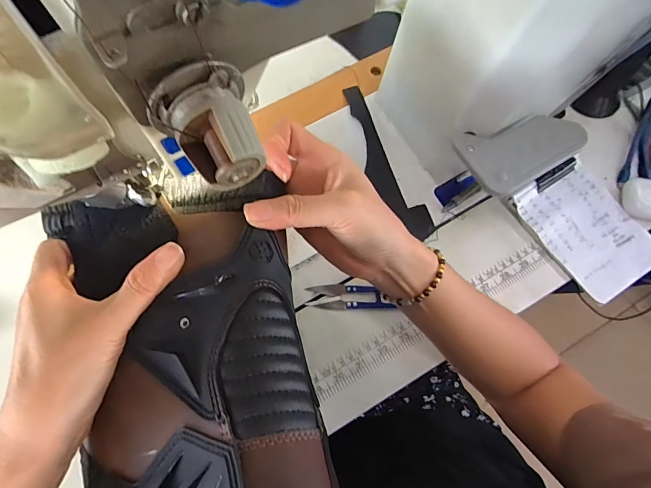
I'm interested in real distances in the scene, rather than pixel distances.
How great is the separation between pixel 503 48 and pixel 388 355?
28.1cm

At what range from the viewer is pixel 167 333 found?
8.22 inches

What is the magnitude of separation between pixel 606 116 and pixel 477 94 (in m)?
0.32

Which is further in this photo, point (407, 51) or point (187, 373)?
point (407, 51)

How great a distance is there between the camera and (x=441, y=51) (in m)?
0.32

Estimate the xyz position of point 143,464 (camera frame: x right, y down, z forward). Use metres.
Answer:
(-0.092, 0.111, 0.193)

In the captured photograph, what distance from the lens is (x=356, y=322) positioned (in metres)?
0.40

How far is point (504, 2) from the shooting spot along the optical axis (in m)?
0.25

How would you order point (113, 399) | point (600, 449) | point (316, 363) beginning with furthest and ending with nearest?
1. point (316, 363)
2. point (600, 449)
3. point (113, 399)

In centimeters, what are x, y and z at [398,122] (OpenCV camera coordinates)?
(8.5, -14.2, 45.8)

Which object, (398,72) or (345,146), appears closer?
(398,72)

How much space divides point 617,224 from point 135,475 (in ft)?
1.68

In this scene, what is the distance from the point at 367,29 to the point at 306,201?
53.8 centimetres

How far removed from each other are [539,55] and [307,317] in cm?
29.7

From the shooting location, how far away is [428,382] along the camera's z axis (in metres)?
0.56

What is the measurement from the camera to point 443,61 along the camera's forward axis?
0.33 metres

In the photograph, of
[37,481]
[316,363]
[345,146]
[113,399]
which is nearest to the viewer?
[37,481]

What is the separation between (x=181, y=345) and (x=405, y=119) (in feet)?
1.15

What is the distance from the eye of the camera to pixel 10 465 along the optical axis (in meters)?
0.17

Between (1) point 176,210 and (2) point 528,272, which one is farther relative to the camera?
(2) point 528,272

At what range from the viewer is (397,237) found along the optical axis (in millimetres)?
249

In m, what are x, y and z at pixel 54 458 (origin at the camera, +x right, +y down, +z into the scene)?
(-0.130, 0.103, 0.182)

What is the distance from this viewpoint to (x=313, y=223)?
0.23 metres
